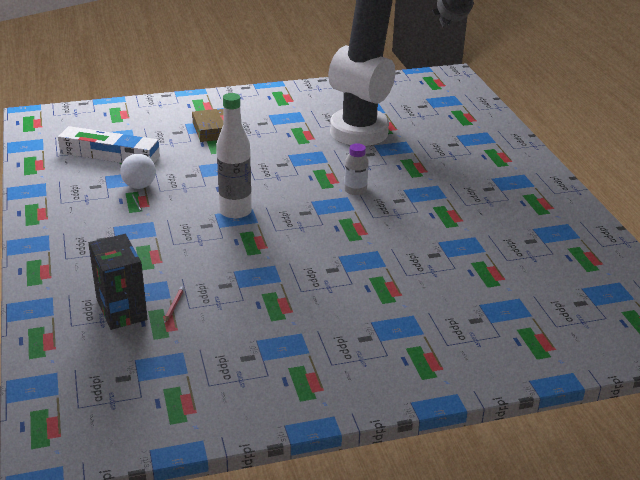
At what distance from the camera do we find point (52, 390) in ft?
4.40

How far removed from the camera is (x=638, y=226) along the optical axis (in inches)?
125.50

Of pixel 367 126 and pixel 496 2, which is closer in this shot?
pixel 367 126

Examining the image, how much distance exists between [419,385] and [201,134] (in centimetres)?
82.6

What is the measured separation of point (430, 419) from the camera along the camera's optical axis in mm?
1311

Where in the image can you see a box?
[106,145]

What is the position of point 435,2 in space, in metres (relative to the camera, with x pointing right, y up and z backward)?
(0.495, 1.017, -4.014)

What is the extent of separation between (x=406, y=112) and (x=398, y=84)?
14.6 cm

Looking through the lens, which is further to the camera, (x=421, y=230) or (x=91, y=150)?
(x=91, y=150)

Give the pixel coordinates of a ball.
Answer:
(138,171)

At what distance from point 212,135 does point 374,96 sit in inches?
13.71

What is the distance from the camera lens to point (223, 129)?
164.3cm

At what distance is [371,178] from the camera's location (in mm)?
1852

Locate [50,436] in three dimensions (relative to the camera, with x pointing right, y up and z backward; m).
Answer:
(-0.365, -0.266, -1.269)

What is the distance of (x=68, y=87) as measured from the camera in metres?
4.00

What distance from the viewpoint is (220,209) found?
5.682 feet

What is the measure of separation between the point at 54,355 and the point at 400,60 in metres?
3.14

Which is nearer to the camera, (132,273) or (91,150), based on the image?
(132,273)

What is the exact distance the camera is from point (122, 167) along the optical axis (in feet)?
5.81
